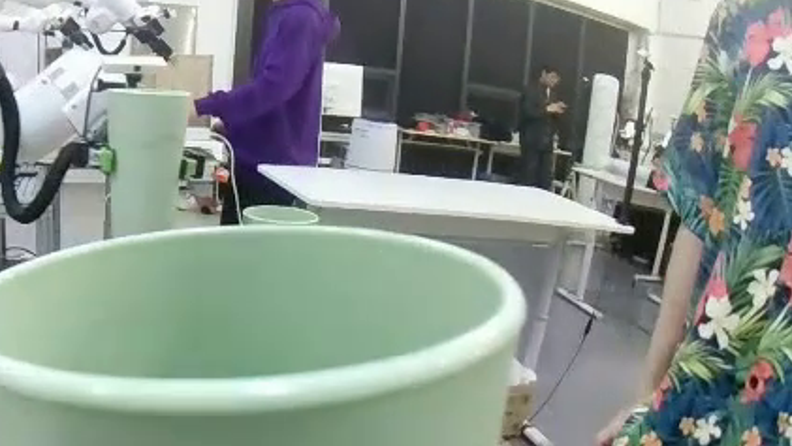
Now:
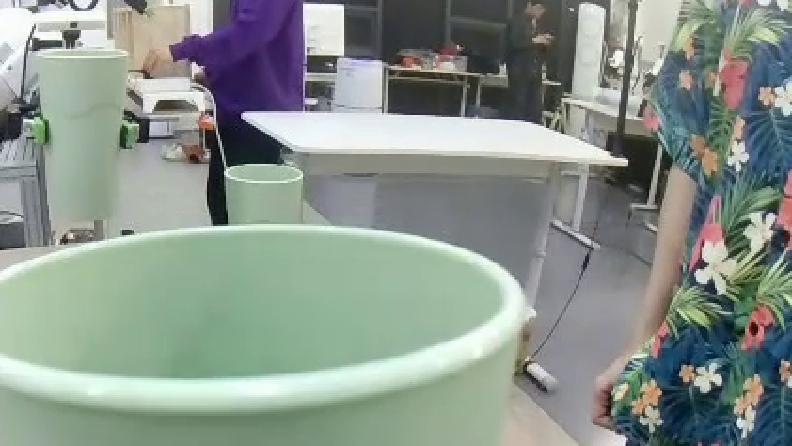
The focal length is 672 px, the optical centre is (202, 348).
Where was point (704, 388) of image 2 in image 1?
[703, 440]
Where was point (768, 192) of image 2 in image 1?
[772, 250]
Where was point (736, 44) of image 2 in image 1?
[746, 106]
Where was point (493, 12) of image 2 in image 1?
[509, 79]
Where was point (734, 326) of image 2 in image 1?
[735, 379]
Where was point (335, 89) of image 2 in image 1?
[349, 149]
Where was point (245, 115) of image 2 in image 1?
[261, 167]
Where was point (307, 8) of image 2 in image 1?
[327, 67]
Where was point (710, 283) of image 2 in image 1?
[712, 337]
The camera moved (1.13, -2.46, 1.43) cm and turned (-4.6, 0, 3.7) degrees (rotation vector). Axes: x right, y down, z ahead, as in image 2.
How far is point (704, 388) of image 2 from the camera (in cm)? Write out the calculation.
In image 1: (703, 440)
Lens distortion: too large to triangulate
Depth ≈ 52.8 cm
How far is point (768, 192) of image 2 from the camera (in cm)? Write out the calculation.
In image 1: (772, 250)
Lens distortion: too large to triangulate
Depth ≈ 44.1 cm
